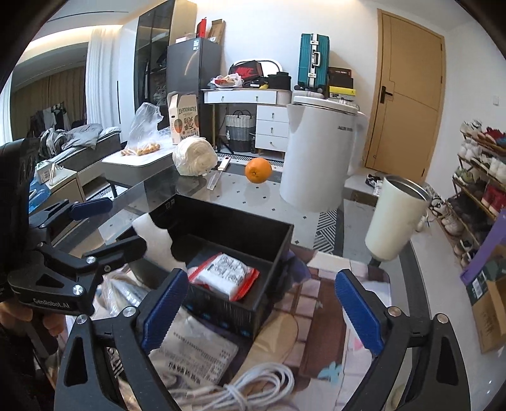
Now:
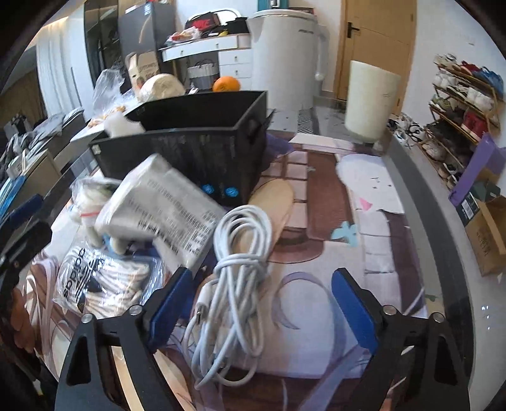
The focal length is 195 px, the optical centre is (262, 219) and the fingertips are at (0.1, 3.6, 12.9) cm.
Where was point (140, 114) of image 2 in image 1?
[169, 207]
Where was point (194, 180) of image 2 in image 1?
[213, 319]
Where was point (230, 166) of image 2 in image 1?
[246, 323]
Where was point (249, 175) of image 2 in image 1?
[262, 309]
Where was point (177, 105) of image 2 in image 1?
[206, 210]
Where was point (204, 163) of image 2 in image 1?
[224, 314]
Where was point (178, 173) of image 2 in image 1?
[198, 319]
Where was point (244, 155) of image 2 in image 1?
[261, 304]
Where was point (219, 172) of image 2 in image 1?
[236, 323]
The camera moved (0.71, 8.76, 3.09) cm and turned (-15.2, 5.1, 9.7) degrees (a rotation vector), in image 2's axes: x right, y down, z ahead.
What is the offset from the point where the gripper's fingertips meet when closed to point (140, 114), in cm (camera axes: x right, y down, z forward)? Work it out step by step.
Match in image 1: (169, 207)
Lens distortion: too large to triangulate
Depth ≈ 19.8 cm
Right of the camera ≈ -16.7 cm
Down from the camera ≈ -14.3 cm
From the fingertips = (right, down, depth) − fingertips = (-16.7, -14.3, 19.8) − (0.1, 3.6, 12.9) = (-16.8, -17.9, 6.9) cm
Between the fingers? no
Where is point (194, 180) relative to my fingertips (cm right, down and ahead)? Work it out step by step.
Match in image 1: (213, 319)
Lens distortion: too large to triangulate
Depth ≈ 15.1 cm
Right of the camera ≈ -5.5 cm
Down from the camera ≈ -3.2 cm
From the fingertips = (right, down, depth) − fingertips = (-5.5, -3.2, 15.1) − (0.1, 3.6, 12.9) = (-5.6, -6.8, 2.2) cm
Between the fingers? no
